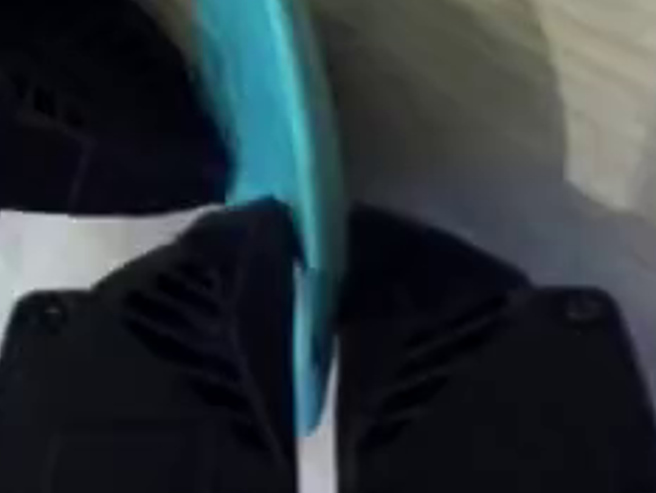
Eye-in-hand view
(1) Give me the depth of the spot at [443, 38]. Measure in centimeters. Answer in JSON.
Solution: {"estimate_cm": 21}
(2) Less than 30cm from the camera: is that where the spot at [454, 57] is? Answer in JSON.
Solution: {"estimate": true}
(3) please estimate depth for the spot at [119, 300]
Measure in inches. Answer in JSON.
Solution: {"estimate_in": 6}
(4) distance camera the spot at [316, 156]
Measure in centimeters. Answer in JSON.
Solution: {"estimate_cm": 17}
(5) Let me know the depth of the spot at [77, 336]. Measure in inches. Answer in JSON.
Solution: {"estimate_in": 6}
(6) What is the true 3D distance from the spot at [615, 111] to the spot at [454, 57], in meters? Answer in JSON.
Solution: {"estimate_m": 0.04}
